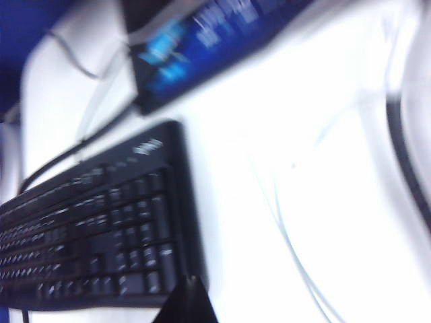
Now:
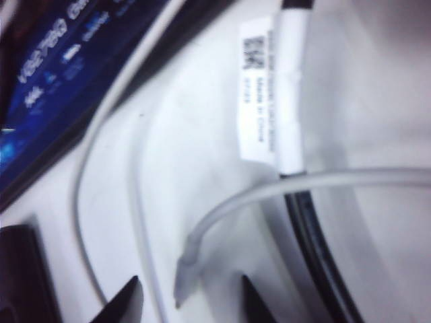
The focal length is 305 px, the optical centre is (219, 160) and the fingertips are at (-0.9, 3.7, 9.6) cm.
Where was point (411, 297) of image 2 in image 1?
out of view
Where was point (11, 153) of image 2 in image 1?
[182, 74]
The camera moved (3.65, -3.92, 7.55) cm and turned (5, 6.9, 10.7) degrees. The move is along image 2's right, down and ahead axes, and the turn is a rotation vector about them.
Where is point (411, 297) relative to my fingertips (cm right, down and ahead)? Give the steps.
Same point in image 1: out of view, so can't triangulate
Estimated depth ≈ 7.7 cm
Right of the camera = (x - centre x) × depth / focal length = (411 - 219) × 7.7 / 305 = 4.8 cm
Down from the camera = (y - centre y) × depth / focal length = (297 - 160) × 7.7 / 305 = 3.5 cm
From the fingertips = (right, down, depth) - fingertips = (4.8, 3.5, 7.7) - (-0.9, 3.7, 9.6) = (5.7, -0.2, -1.9) cm
Is that point where the fingertips would close? no
